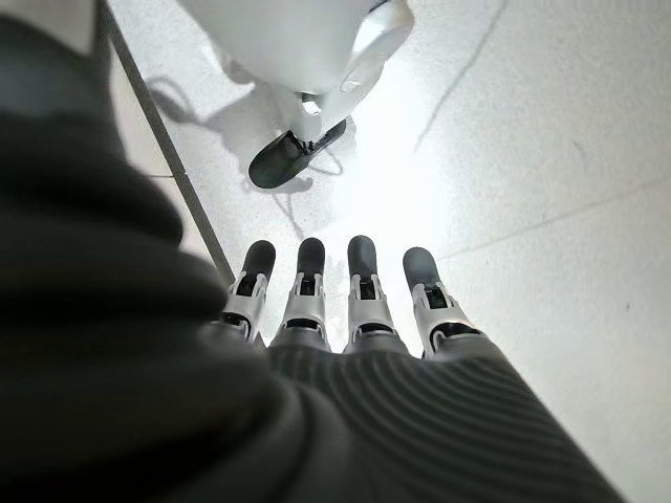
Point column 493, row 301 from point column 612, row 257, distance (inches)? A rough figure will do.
Somewhere around 8 inches.
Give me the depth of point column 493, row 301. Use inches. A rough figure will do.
Maybe 21 inches.
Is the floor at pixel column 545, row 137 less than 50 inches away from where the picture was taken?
Yes
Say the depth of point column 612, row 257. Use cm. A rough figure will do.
Somewhere near 50 centimeters.
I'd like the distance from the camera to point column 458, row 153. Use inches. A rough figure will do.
20 inches from the camera.
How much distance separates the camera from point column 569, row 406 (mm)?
562 millimeters.
